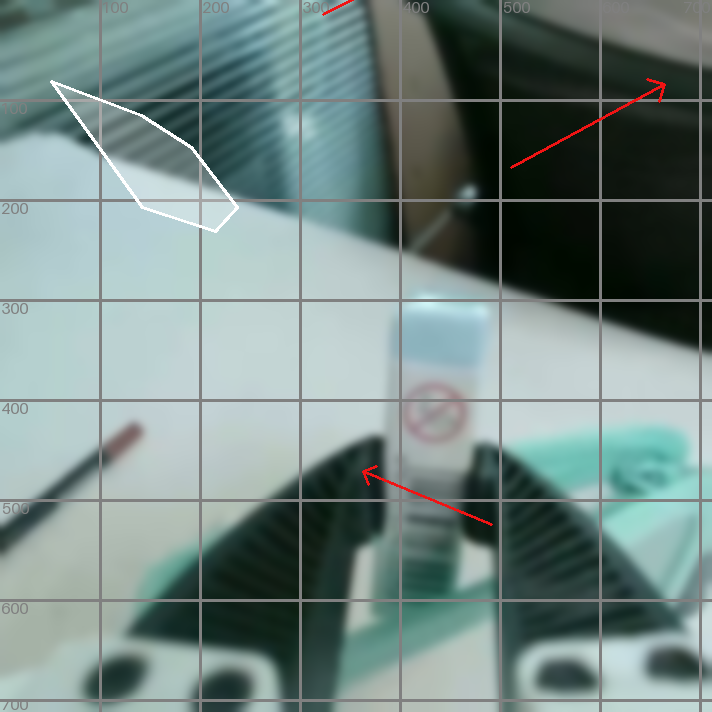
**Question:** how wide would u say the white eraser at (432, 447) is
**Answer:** 17 mm

